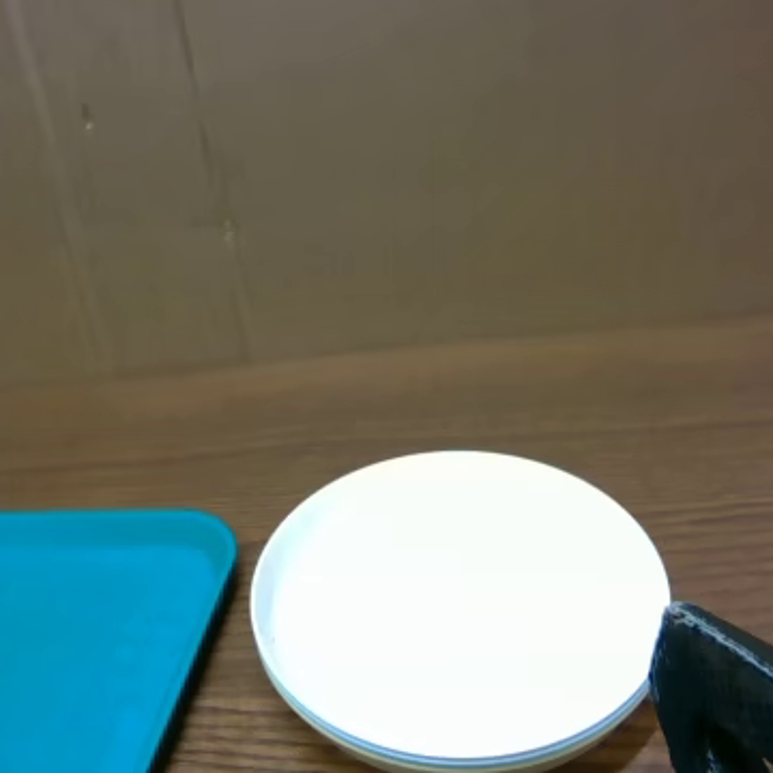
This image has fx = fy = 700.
the light blue plate at (95, 587) L-R distance from jaws: Left: 126 millimeters
lateral gap from the fingertips to the white plate at (462, 589): Right: 72 millimeters
the light blue plate at (95, 587) forward offset from the gripper tips along the tool axis: 237 millimeters
forward distance from the jaw tips along the tool axis to the white plate at (462, 589): 204 millimeters
